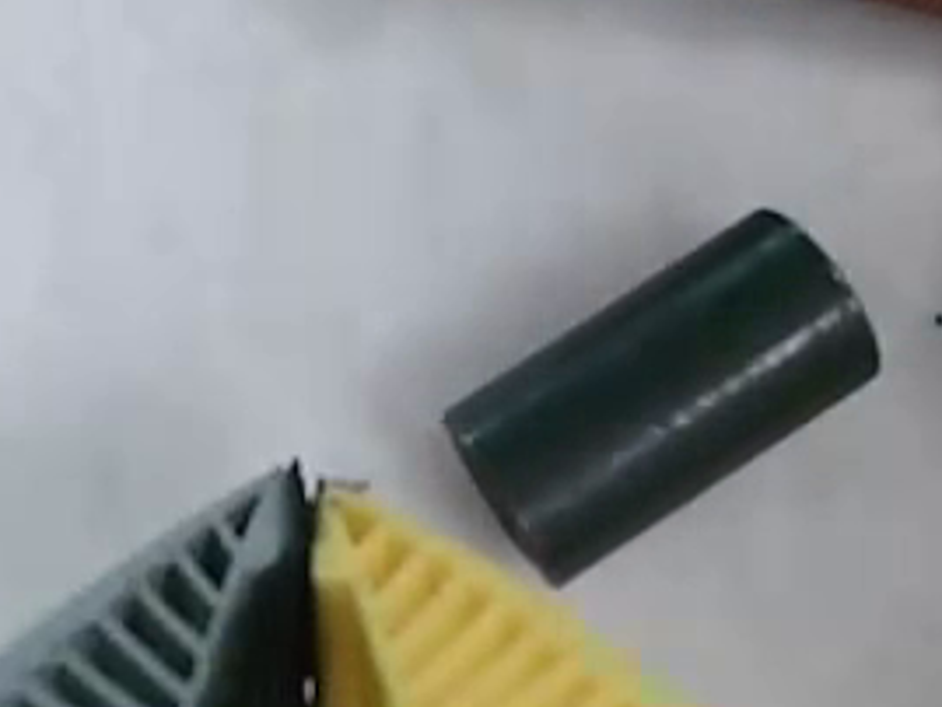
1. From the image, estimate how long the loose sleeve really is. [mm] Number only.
36
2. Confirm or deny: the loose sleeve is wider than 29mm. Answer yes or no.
no
